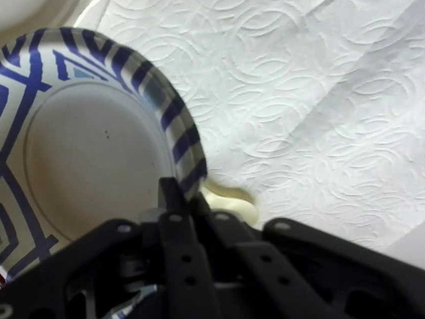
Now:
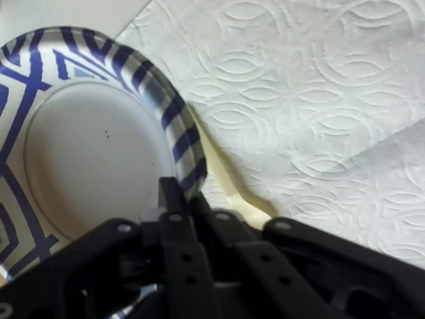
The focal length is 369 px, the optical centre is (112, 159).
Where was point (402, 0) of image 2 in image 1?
[279, 7]
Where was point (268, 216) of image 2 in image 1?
[243, 202]
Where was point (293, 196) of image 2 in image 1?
[256, 178]
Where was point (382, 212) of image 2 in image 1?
[332, 166]
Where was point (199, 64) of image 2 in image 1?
hidden
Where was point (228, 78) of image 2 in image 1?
hidden
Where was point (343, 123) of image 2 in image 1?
[272, 110]
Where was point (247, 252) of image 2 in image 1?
on the gripper
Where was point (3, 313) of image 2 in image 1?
on the gripper
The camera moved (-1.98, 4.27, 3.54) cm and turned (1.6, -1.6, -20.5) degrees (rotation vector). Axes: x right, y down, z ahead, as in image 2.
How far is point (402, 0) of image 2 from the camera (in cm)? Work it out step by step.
Same point in image 1: (279, 7)
Lens distortion: small
Corrected for the turn = (279, 7) rotated by (-1.6, 1.6, 20.5) degrees = (331, 87)
Shift in y = 87 - 0 = 87 px
Pixels from centre = 87 - 159 = -72 px
Depth = (focal length × move down - pixels from centre × move ahead) / shift = (369 × 4.27 - (-72) × 3.54) / 87 = (1575.63 - (-254.88)) / 87 = 1830.51 / 87 = 21.0 cm
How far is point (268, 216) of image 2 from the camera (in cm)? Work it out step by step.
Same point in image 1: (243, 202)
Lens distortion: small
Corrected for the turn = (243, 202) rotated by (-1.6, 1.6, 20.5) degrees = (230, 258)
Shift in y = 258 - 216 = 42 px
Pixels from centre = 258 - 159 = 99 px
Depth = (focal length × move down - pixels from centre × move ahead) / shift = (369 × 4.27 - 99 × 3.54) / 42 = (1575.63 - 350.46) / 42 = 1225.17 / 42 = 29.2 cm
